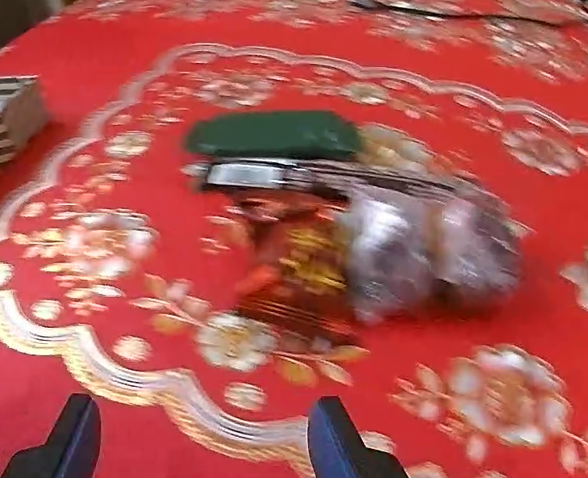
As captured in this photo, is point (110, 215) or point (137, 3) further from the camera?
point (137, 3)

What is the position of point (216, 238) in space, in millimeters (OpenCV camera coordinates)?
(-36, 0, 230)

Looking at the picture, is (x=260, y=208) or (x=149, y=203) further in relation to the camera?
(x=149, y=203)

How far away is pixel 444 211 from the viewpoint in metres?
0.185

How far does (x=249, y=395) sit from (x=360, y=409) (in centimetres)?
4.2

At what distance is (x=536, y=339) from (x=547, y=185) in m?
0.104

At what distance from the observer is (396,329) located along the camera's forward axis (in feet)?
0.639

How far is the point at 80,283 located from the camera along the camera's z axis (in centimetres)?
21.4

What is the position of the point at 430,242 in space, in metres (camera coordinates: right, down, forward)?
(0.051, 0.001, 0.182)

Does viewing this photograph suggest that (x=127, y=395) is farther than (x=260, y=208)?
No

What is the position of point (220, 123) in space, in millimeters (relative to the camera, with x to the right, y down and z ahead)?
(-40, -67, 277)

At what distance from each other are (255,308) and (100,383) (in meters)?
0.069

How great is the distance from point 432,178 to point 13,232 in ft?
0.732

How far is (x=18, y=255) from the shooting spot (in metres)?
0.228

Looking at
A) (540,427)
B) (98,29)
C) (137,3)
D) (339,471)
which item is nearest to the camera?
(339,471)

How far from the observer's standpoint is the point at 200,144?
10.14 inches

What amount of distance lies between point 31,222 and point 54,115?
0.117 metres

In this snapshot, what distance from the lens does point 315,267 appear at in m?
0.186

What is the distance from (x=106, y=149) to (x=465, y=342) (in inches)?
8.90

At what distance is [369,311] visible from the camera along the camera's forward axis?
0.190 metres

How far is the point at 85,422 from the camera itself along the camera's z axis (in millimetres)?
97

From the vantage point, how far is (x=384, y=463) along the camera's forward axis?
0.092 m

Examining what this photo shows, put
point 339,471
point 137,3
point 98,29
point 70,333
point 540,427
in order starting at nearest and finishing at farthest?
point 339,471, point 540,427, point 70,333, point 98,29, point 137,3
